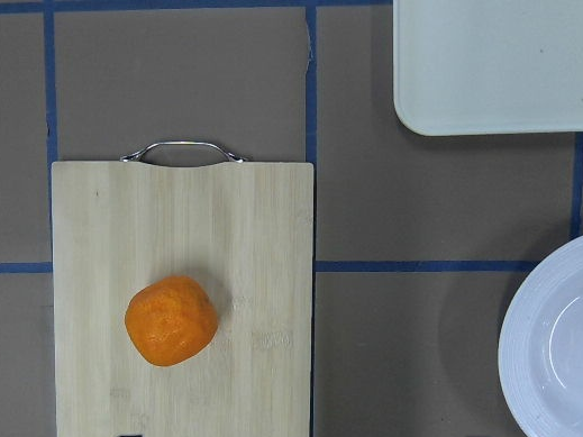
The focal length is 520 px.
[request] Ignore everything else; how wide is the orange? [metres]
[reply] 0.071 m
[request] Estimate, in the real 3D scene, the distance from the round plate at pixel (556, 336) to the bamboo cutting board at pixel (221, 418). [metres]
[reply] 0.317 m
